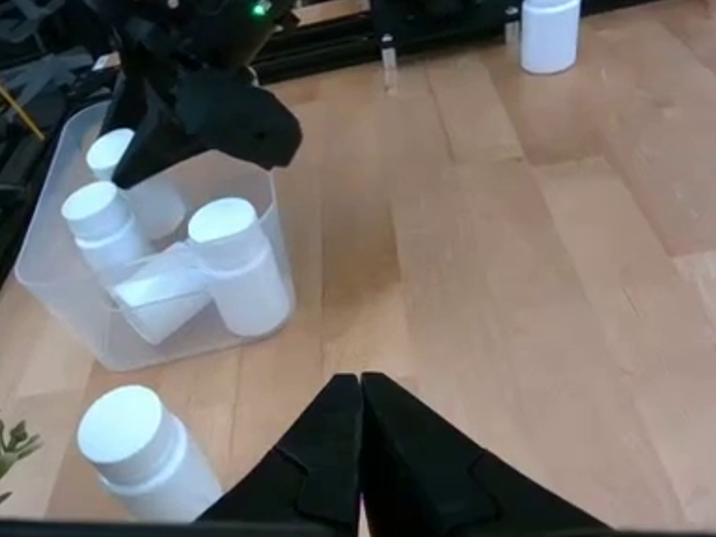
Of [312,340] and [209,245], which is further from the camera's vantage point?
[312,340]

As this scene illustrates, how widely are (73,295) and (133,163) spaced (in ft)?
0.316

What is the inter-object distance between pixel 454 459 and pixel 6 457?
5.26 inches

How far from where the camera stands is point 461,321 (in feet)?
1.074

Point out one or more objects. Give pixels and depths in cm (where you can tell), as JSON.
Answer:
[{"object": "loose bottle", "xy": [138, 450], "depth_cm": 21.6}, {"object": "basket", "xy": [64, 275]}]

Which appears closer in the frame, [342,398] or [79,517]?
[342,398]

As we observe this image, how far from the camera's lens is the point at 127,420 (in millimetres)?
224

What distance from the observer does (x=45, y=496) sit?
0.281 metres

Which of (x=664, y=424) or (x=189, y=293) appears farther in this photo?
(x=189, y=293)

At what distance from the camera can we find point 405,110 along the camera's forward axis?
1.631 feet

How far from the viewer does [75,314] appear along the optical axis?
29.8cm

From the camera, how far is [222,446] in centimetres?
29.0

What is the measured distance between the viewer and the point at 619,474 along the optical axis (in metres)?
0.254

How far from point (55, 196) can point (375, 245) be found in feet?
0.657

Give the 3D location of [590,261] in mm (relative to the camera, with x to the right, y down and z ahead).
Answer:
(124, -3, 346)

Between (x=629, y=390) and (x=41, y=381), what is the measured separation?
1.041 ft

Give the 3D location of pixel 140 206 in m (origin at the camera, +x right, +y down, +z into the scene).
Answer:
(-0.135, -0.039, 0.364)

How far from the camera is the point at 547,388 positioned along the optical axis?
0.290 meters
